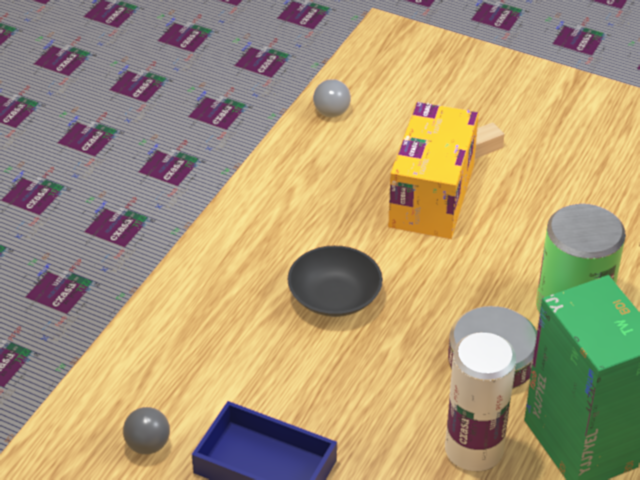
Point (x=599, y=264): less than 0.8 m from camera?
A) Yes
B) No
B
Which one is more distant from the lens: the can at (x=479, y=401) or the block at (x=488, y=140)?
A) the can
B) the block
B
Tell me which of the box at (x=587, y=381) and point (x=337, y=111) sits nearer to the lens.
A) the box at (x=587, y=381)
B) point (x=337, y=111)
A
